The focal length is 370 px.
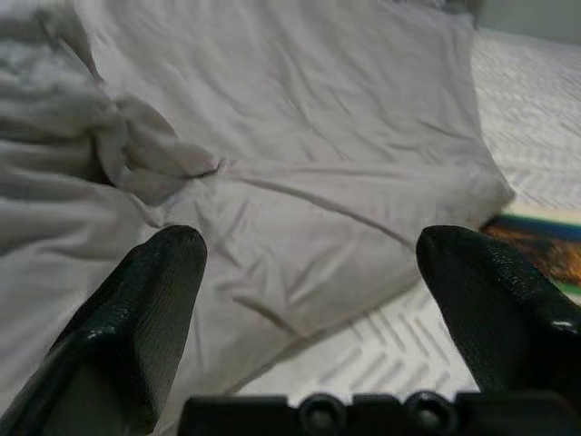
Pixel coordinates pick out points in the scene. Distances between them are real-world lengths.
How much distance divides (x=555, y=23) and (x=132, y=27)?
2.975 feet

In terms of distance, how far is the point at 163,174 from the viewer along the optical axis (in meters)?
0.28

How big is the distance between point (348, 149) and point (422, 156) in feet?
0.28

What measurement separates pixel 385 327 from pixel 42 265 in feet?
0.74

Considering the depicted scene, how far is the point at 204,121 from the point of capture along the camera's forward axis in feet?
1.31

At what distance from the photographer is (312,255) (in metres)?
0.24

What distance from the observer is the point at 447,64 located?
0.61 metres

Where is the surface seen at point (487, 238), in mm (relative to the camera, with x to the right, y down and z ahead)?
(44, 5, 83)

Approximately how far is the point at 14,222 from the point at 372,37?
1.990 ft

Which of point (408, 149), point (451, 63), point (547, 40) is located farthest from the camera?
point (547, 40)

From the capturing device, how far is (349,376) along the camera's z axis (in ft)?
0.82

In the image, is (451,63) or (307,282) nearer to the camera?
(307,282)

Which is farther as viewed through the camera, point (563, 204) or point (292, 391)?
point (563, 204)

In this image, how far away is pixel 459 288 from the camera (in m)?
0.08

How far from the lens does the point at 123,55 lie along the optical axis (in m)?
0.46

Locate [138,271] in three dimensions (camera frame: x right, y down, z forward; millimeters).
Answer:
(-30, 11, 72)

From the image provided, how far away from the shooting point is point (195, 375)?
0.19 m

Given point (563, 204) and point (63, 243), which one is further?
point (563, 204)

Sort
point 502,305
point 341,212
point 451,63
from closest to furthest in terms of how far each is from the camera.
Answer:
point 502,305, point 341,212, point 451,63

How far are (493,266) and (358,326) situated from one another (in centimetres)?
21.2

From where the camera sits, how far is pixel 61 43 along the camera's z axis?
20.4 cm

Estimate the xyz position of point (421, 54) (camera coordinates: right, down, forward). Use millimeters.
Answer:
(218, -267, 617)

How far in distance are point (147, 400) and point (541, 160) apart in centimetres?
56.4
